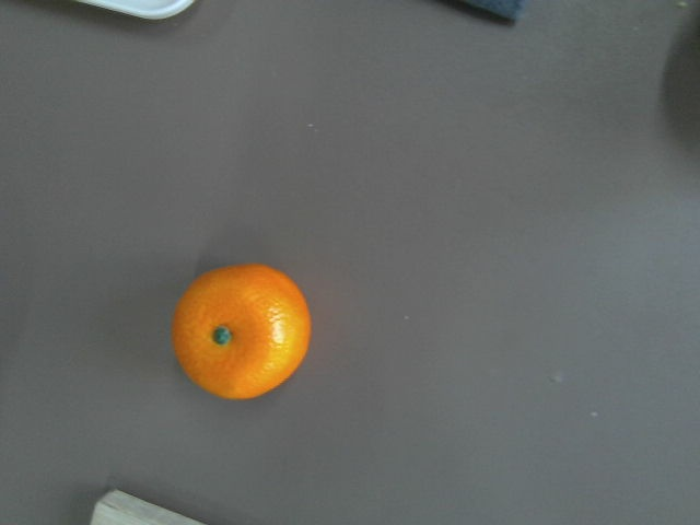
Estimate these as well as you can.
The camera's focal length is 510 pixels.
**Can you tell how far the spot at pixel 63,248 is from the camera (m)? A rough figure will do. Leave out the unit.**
0.32

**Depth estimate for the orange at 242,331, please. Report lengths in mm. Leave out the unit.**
254

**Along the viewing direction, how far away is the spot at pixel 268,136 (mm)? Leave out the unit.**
305

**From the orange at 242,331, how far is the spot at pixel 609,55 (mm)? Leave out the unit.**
251

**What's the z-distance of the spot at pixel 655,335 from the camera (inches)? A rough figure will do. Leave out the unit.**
11

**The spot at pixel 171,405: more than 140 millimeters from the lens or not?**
yes

